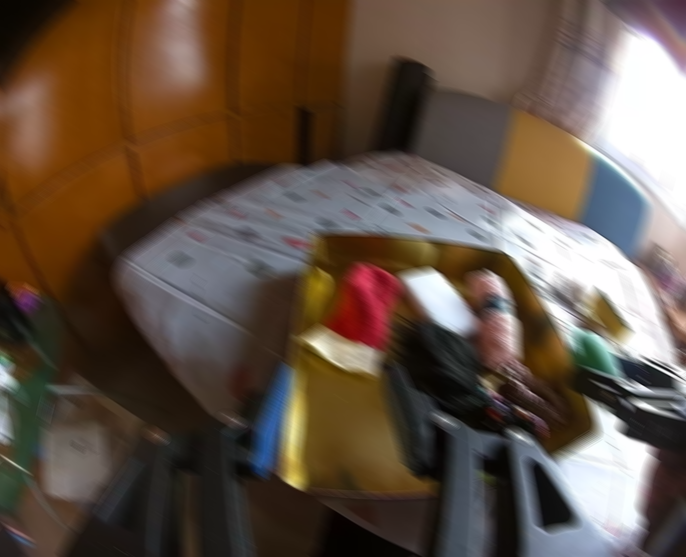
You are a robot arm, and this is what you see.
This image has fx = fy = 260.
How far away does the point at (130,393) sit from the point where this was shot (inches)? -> 23.1 inches
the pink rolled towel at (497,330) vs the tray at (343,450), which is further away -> the pink rolled towel
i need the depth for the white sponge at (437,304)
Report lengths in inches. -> 10.7 inches
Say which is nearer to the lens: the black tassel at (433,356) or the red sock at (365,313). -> the black tassel
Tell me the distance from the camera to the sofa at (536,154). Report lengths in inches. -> 26.7 inches
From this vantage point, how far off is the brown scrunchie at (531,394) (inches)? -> 7.8 inches
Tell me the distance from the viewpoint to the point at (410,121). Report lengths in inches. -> 36.9 inches
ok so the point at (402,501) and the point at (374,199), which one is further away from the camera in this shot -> the point at (374,199)
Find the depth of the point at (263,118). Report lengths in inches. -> 32.3 inches
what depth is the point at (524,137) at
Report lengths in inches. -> 26.6 inches
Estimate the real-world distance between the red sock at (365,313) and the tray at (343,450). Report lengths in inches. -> 5.1 inches
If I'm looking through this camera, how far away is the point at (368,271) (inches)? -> 12.0 inches
